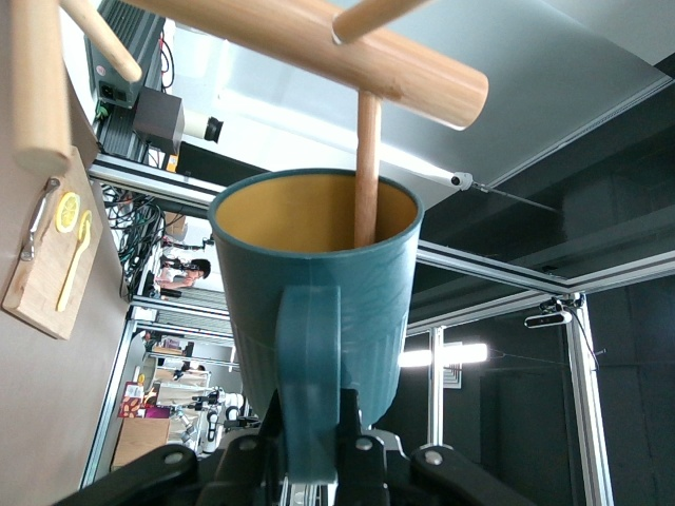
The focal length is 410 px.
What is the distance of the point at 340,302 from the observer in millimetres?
121

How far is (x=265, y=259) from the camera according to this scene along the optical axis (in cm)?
11.9

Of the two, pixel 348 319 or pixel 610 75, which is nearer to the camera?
pixel 348 319

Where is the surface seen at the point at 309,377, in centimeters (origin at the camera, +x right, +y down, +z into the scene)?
(-0.8, 3.3, 11.0)

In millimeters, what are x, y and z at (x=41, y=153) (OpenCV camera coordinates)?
(-61, -21, 83)

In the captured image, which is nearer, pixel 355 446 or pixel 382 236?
pixel 355 446

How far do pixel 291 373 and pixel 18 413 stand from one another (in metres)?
0.768

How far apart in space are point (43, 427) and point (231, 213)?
947mm

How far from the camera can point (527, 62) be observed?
269.5 centimetres

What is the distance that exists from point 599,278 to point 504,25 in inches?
82.35

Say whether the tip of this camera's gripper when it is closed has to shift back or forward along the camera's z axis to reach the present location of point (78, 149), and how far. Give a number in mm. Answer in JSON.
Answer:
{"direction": "forward", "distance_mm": 439}

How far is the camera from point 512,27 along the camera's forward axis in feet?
8.133

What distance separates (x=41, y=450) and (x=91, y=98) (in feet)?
2.411

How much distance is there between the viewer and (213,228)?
0.128m

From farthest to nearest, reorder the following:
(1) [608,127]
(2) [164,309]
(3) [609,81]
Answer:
(1) [608,127] > (3) [609,81] > (2) [164,309]

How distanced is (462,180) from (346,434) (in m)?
3.452

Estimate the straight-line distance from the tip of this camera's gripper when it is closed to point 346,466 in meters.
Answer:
0.062

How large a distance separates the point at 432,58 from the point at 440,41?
283.8 centimetres

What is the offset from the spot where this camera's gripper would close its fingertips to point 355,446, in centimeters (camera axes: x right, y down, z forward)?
(1.5, -0.9, -4.9)

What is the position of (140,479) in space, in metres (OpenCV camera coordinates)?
(-0.049, 0.055, 0.100)

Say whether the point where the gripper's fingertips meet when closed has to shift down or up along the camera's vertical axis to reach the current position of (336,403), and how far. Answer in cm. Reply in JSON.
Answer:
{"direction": "up", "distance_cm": 2.0}

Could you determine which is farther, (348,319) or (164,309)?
(164,309)

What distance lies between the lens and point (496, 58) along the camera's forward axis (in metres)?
2.687

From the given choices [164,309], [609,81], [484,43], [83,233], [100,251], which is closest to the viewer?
[83,233]

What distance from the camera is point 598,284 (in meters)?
1.021

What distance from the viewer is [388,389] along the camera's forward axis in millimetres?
160

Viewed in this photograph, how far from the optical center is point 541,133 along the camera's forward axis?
331.7 centimetres
